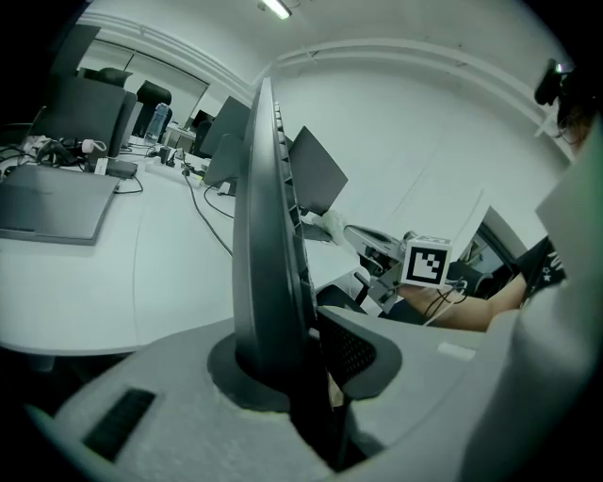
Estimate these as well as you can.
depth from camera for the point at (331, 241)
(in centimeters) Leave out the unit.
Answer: 109.0
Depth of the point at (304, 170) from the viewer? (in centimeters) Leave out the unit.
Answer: 72.4
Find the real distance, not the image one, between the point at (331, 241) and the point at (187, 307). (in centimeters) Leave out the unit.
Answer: 100.5
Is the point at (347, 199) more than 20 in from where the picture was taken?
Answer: yes
